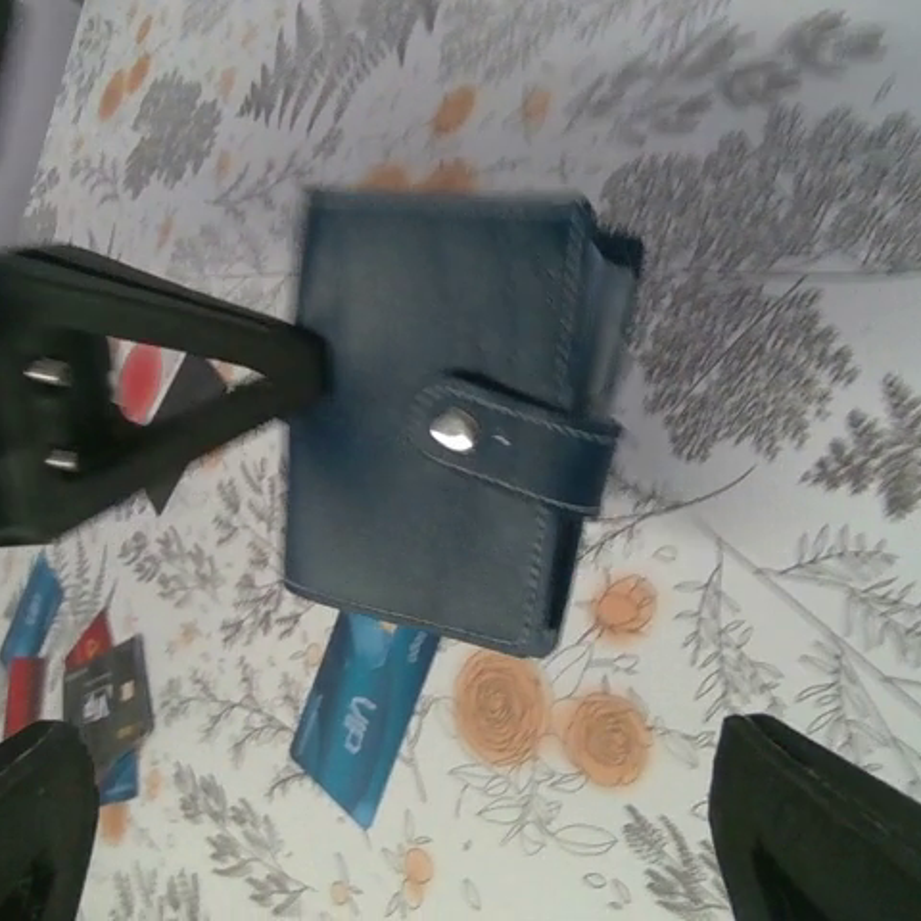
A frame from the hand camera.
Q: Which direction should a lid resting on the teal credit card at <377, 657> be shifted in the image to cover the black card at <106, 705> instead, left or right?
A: left
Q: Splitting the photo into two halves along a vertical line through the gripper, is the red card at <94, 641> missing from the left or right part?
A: right
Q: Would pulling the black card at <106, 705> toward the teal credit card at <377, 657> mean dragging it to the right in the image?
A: yes
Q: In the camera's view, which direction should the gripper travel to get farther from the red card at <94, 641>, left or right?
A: right
